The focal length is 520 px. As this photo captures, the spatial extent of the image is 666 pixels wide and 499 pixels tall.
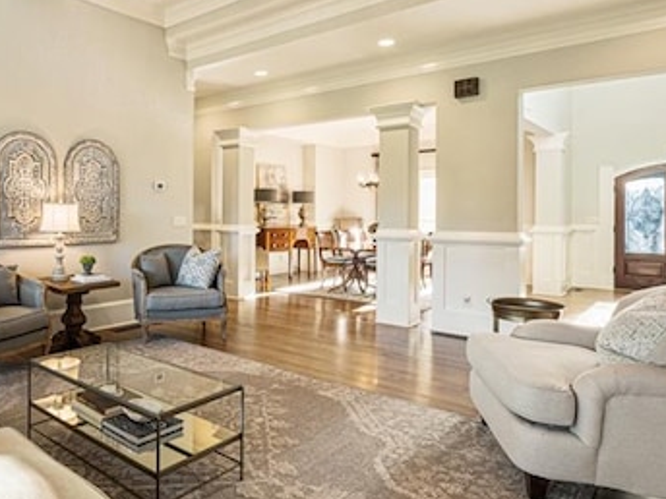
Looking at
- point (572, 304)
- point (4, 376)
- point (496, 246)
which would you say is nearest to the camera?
point (4, 376)

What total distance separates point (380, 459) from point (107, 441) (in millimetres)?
1342

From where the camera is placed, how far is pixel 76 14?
14.7 ft

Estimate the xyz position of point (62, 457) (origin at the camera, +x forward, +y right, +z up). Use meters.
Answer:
(2.42, -1.35, -1.04)

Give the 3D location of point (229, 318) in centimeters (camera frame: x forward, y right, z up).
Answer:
(590, -123, -78)

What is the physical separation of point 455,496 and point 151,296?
2.98m

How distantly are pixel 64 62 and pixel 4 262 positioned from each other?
197 centimetres

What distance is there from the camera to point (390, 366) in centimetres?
441

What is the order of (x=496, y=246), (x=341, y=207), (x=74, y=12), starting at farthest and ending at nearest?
1. (x=341, y=207)
2. (x=496, y=246)
3. (x=74, y=12)

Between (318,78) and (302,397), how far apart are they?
4.10m

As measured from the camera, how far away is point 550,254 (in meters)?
8.86

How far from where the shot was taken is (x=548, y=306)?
4.04m

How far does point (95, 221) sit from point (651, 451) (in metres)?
4.46

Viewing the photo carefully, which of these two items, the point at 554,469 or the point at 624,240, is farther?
the point at 624,240

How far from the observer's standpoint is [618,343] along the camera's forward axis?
2.57 m

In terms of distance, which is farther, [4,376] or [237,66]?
[237,66]

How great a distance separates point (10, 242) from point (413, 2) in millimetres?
4014

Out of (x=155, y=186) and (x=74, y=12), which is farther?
(x=155, y=186)

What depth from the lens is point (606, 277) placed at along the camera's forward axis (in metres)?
9.37

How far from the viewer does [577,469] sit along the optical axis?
242 centimetres

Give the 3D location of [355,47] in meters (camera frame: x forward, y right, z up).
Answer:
(5.34, 0.19, 2.09)

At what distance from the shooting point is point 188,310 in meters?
4.62

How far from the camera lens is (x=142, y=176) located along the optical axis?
5314mm
